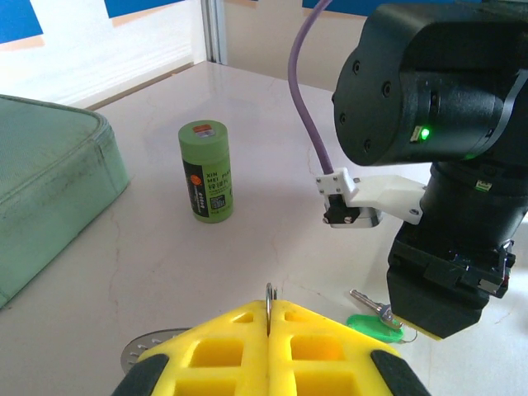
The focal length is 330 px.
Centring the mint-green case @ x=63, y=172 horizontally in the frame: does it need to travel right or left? right
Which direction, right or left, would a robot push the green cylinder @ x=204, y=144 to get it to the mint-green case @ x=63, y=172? left
